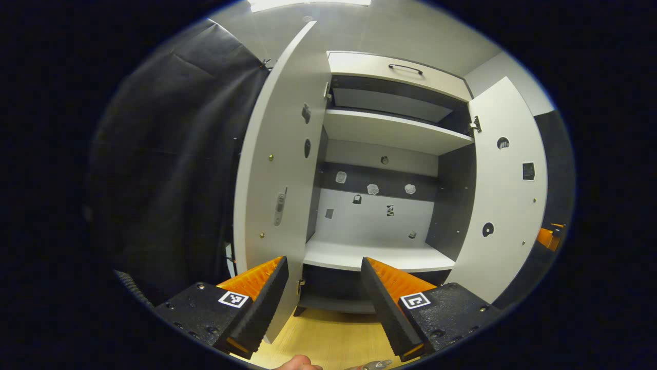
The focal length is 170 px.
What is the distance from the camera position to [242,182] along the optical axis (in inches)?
4.94

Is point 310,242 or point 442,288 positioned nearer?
point 442,288

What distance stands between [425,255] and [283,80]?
60.2 centimetres

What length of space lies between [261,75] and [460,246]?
131.3 cm

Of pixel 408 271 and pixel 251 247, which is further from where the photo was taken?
pixel 408 271

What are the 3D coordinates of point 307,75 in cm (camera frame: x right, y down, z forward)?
(-3.4, -20.3, 20.0)

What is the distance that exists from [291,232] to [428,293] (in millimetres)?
226

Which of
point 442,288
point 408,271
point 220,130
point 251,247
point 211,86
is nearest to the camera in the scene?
point 442,288

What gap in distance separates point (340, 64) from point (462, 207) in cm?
63.9

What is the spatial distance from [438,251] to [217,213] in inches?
37.24

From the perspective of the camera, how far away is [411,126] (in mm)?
387

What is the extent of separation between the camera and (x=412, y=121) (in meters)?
0.378

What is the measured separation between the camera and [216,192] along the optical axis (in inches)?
24.51

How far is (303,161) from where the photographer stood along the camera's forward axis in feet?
0.884

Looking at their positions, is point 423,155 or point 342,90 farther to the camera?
point 423,155

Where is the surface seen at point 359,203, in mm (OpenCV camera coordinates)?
(120, 66, 632)

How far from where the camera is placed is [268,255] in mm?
171

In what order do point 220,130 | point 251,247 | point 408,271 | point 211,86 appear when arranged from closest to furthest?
1. point 251,247
2. point 408,271
3. point 211,86
4. point 220,130

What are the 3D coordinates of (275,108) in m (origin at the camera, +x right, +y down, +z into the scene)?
(-0.054, -0.092, 0.142)

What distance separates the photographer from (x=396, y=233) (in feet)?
1.989

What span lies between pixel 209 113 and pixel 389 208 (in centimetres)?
85.9

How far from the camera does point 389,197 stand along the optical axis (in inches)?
24.26

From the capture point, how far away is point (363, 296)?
1.355 feet
